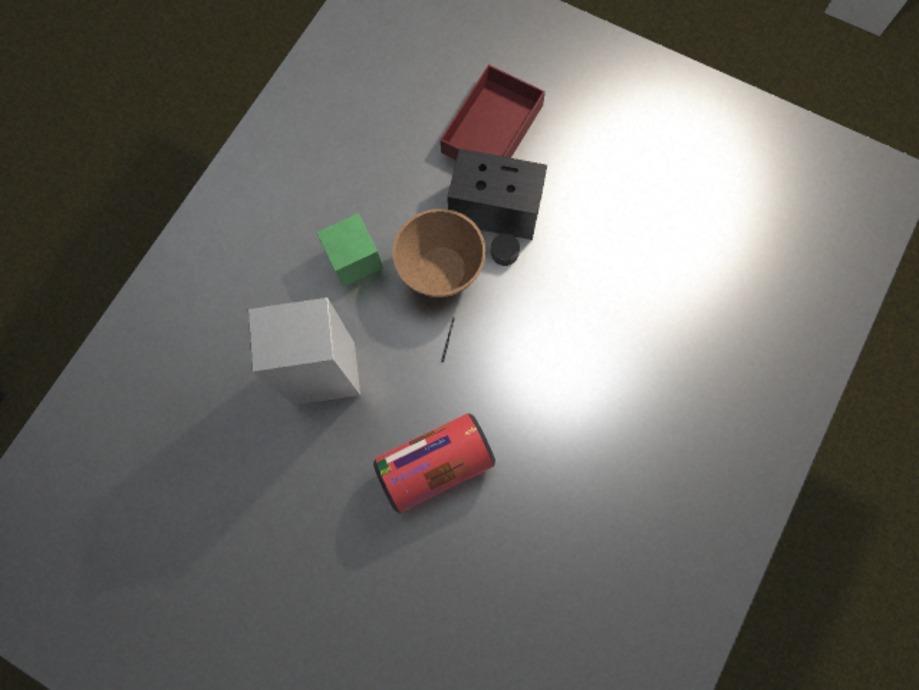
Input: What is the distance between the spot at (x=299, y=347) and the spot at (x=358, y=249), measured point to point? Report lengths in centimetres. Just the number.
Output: 19.0
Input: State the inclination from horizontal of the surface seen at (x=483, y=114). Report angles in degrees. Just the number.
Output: 0
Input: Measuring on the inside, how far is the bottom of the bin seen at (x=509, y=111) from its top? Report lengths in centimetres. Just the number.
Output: 2.9
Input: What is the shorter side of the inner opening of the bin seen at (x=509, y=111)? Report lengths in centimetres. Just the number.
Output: 7.8
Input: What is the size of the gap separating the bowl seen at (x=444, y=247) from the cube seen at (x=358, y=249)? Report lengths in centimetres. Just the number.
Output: 1.9
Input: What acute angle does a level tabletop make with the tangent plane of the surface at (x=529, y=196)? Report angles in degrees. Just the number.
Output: 0
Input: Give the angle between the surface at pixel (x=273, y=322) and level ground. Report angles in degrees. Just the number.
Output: 0
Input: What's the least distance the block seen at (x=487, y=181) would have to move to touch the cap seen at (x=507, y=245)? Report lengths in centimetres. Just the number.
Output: 0.6
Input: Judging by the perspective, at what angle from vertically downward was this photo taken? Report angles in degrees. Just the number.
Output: 16
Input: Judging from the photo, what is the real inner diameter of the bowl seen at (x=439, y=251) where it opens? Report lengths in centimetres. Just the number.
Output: 10.1
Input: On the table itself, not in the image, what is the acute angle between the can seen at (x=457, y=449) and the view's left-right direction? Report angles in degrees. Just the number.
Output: 26
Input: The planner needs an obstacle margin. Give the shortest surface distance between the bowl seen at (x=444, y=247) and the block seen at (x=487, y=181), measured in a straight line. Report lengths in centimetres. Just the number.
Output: 0.8
